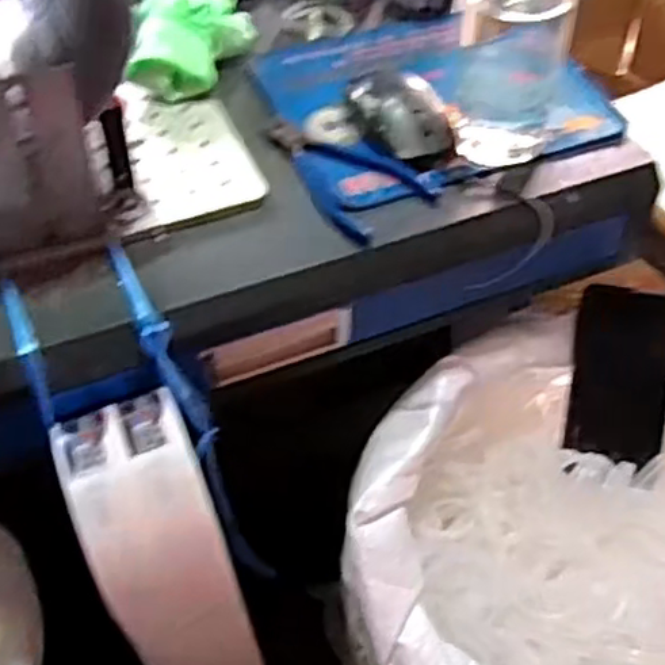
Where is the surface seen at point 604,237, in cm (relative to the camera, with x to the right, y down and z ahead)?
(22.2, -7.7, 69.6)

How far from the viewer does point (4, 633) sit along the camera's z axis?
0.692 meters

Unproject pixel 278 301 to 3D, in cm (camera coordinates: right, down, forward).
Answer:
(-3.7, -2.2, 60.4)

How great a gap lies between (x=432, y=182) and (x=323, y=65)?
7.06 inches

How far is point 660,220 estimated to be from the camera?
0.726 meters

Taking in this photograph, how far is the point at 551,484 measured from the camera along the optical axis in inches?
26.99

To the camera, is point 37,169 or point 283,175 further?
point 283,175

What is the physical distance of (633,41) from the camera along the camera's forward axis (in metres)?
1.485

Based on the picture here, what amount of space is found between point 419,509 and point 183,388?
9.53 inches

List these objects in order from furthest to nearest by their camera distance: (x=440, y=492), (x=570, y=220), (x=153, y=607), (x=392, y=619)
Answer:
(x=440, y=492), (x=570, y=220), (x=392, y=619), (x=153, y=607)

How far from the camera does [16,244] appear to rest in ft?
1.904

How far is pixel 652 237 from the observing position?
73.4 centimetres

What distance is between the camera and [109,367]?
561 mm

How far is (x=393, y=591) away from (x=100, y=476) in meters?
0.221

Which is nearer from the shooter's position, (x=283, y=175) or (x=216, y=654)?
(x=216, y=654)

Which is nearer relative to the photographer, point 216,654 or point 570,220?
point 216,654

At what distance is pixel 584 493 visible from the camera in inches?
26.51

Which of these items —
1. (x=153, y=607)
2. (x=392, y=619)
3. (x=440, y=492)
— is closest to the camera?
(x=153, y=607)

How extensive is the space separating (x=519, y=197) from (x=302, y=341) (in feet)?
0.646

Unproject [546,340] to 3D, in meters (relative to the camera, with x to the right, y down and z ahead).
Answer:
(0.177, 0.007, 0.708)

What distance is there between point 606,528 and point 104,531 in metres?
0.376

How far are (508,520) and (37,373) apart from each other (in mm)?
396

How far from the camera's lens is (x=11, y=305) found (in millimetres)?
551
